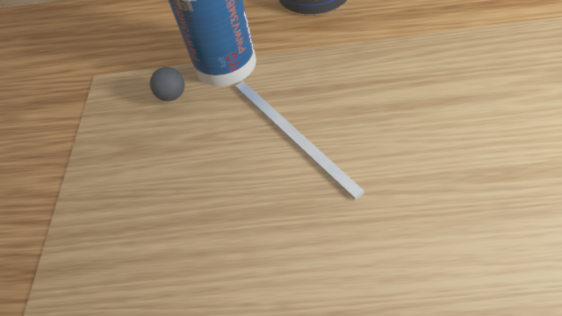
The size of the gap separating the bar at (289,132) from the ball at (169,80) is 4.9 centimeters.
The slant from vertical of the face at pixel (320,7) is 0°.
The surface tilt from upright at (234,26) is 0°.
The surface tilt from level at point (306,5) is 90°.
